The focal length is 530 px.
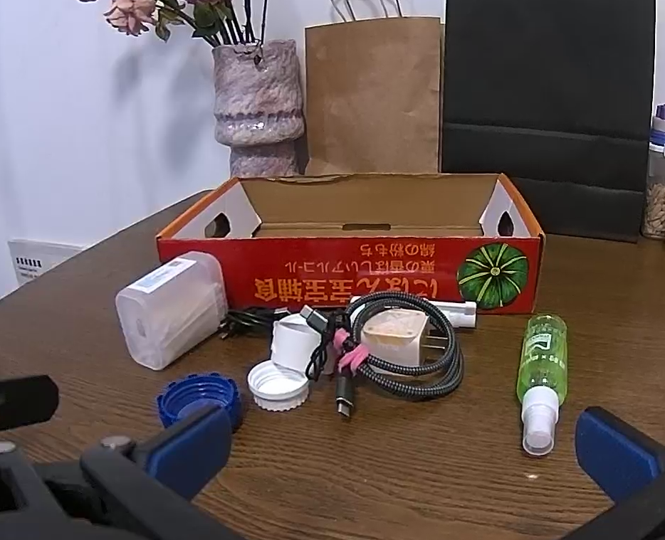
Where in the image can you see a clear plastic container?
(173,309)

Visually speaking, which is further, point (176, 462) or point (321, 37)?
point (321, 37)

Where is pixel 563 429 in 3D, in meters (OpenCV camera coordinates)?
(0.140, 0.099, 0.293)

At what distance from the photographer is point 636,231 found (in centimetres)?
56.4

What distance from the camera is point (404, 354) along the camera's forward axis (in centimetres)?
35.4

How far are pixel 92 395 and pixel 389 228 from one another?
1.342 feet

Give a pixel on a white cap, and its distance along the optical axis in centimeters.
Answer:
(278, 385), 33.5 centimeters

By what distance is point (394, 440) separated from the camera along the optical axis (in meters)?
0.301

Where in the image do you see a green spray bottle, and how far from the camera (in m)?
[541,373], 0.304 m

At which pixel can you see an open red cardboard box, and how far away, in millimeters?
(347, 270), 434 millimeters

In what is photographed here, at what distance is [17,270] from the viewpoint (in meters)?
1.318

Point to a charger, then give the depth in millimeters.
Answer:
(397,348), 354 millimeters

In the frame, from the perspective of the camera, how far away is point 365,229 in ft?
2.129

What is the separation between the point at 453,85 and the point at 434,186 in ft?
0.423

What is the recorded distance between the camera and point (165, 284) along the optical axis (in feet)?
1.248

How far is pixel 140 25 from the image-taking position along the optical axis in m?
0.652

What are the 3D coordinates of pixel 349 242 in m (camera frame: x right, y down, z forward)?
(0.013, -0.022, 0.424)

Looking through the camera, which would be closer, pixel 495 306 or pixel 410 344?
pixel 410 344

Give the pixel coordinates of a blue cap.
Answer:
(194, 398)

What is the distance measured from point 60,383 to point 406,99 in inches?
21.09

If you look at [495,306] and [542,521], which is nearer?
[542,521]

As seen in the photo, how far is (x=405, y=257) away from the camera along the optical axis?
0.422 m

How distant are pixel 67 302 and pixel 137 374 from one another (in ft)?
0.627
